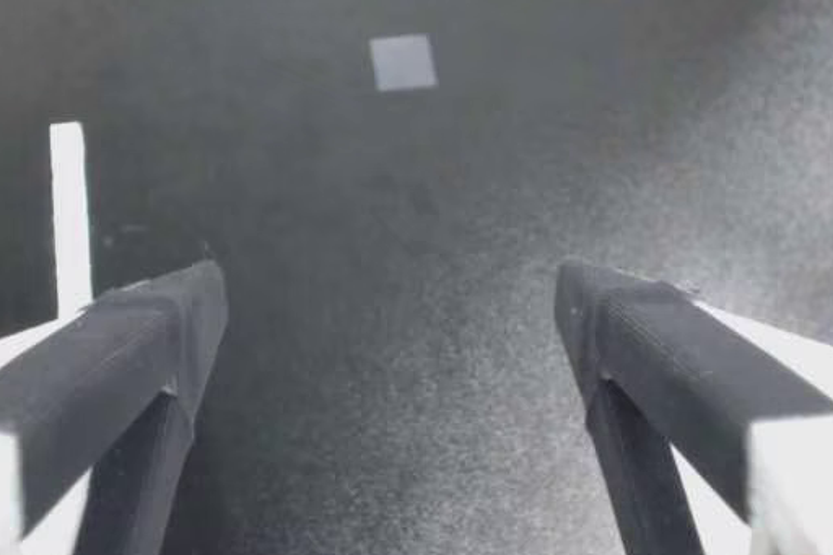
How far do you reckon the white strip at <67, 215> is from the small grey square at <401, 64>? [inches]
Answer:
around 4.4 inches
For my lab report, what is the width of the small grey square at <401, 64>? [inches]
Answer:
around 0.8 inches
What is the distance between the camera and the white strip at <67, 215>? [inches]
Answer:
around 11.9 inches
